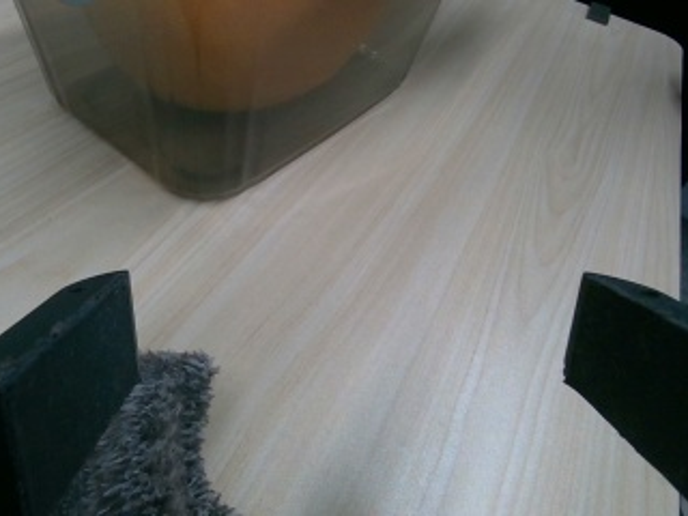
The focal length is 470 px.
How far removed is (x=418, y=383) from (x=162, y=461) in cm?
9.7

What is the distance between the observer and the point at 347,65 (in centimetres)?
23.1

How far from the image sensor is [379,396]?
0.175 metres

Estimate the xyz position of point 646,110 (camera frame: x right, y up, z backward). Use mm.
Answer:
(227, 111, -368)

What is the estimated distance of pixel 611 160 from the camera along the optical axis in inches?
12.34

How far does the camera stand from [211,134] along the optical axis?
0.187 meters

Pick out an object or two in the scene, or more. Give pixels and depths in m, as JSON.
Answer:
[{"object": "grey cloth", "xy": [149, 441], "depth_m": 0.124}]

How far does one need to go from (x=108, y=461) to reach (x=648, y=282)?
10.00 inches

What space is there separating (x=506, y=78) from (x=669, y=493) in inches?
11.08

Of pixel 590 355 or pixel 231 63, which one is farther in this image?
pixel 231 63

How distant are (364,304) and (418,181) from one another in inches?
3.55

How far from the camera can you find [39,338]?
5.8cm

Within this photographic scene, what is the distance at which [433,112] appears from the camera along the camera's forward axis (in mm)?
305

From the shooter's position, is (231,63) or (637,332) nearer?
(637,332)

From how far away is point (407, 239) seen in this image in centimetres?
22.9

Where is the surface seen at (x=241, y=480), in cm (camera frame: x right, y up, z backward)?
(-3.3, -7.1, -14.6)

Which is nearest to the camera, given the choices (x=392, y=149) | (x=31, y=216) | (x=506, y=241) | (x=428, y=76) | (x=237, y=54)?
(x=237, y=54)

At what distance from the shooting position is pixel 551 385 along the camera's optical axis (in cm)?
19.5
